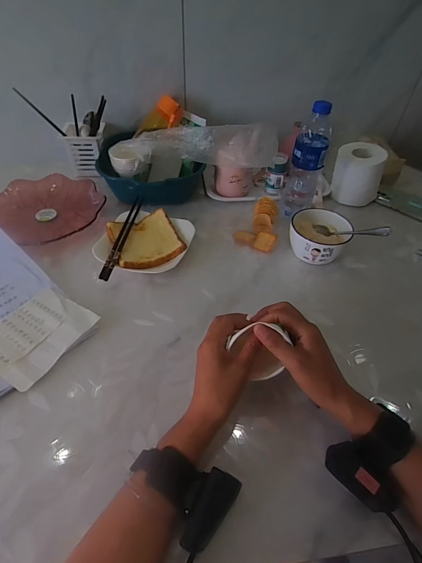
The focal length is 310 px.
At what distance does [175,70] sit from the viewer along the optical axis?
26.31 inches

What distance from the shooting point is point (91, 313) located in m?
0.458

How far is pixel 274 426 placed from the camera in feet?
1.246

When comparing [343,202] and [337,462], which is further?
[343,202]

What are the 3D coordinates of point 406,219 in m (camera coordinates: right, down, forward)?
(0.399, -0.127, 0.629)

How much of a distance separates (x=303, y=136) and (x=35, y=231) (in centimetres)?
52.4

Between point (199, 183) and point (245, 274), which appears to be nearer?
point (245, 274)

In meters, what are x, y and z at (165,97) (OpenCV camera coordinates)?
(-0.102, -0.407, 0.683)

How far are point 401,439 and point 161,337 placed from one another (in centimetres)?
31.5

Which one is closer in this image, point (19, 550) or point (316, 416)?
point (19, 550)

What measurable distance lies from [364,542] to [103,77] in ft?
2.848

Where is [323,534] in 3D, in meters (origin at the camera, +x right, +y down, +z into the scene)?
(0.112, 0.254, 0.309)

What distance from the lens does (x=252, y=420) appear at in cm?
38.3

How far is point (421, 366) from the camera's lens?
448 mm

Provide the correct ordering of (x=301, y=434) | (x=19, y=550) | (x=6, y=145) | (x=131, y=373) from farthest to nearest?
(x=6, y=145), (x=131, y=373), (x=301, y=434), (x=19, y=550)

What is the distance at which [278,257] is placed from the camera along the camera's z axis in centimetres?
57.1

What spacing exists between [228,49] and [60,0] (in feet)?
1.102

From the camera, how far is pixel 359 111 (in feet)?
2.453

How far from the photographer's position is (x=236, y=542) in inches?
11.62

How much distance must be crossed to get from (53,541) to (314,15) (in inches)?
36.28

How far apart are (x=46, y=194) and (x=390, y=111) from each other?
832 mm

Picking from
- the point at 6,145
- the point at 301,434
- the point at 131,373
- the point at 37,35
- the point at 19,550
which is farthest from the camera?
the point at 6,145

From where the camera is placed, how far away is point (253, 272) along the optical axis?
0.547 m
